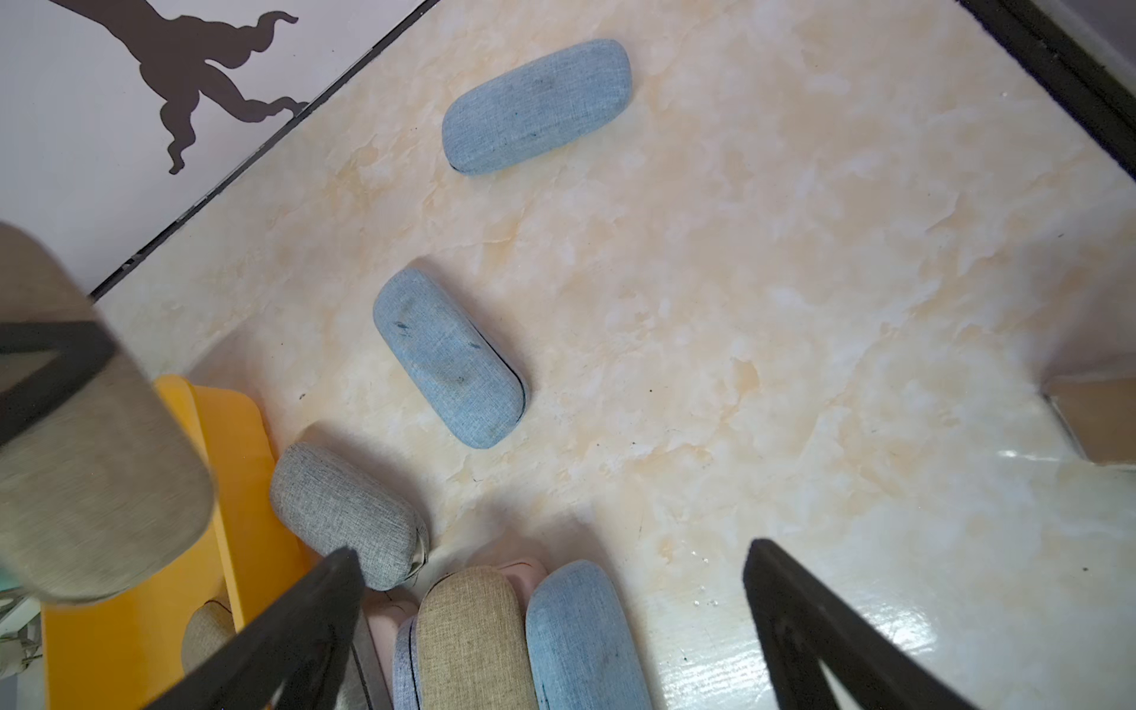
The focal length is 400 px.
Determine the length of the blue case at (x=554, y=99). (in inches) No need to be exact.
6in or so.
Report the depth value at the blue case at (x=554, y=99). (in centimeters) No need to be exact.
Estimated at 30cm.
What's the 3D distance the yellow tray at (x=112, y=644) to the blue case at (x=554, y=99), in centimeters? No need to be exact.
I get 63cm.
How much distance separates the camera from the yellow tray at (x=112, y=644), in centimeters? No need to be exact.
I'd estimate 39cm.
